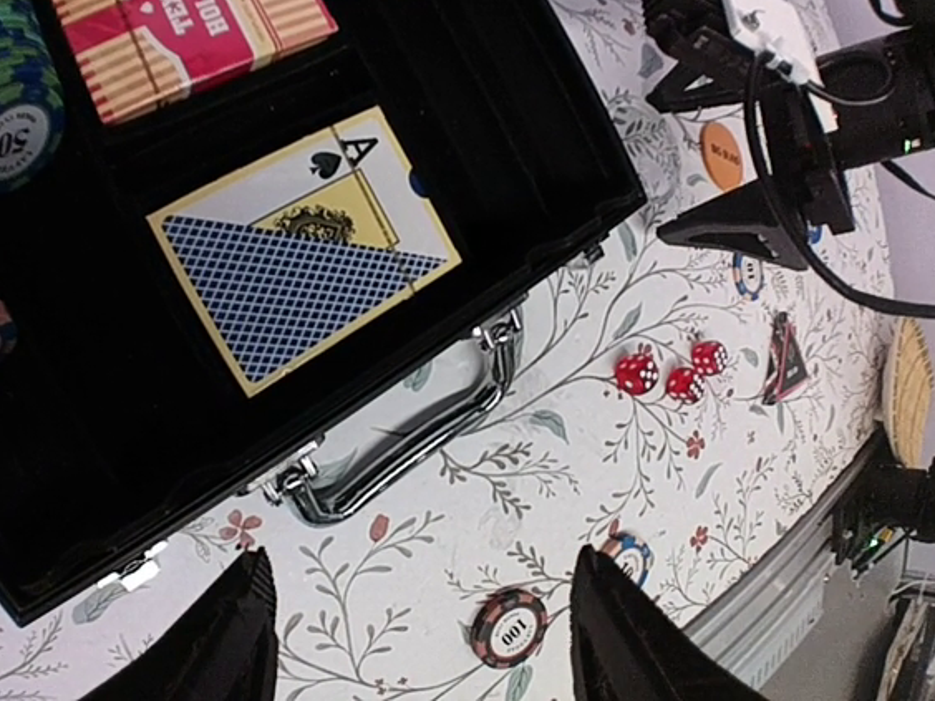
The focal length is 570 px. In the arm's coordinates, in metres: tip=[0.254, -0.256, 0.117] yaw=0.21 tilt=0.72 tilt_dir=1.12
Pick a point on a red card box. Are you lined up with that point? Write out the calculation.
Red card box: at (188, 9)
Where the gripper would land if it went straight down: (293, 482)
Offset right in the picture ≈ -0.045 m
Offset up in the picture ≈ 0.155 m
Picture right, in the arm's axes = (cos(yaw), sin(yaw)) = (cos(0.21), sin(0.21)) = (0.978, 0.208)
Picture up, in the arm's axes = (-sin(yaw), cos(yaw)) = (-0.208, 0.978)
Move = offset right · picture right + offset up · picture up = -0.045 · (0.978, 0.208) + 0.155 · (-0.208, 0.978) = (-0.076, 0.142) m
Target = tip + move = (0.254, -0.256) + (-0.076, 0.142) = (0.178, -0.114) m
Distance to move = √((-0.076)² + 0.142²) = 0.161 m
Lined up (within 0.02 m)? 0.161 ≥ 0.02, so no
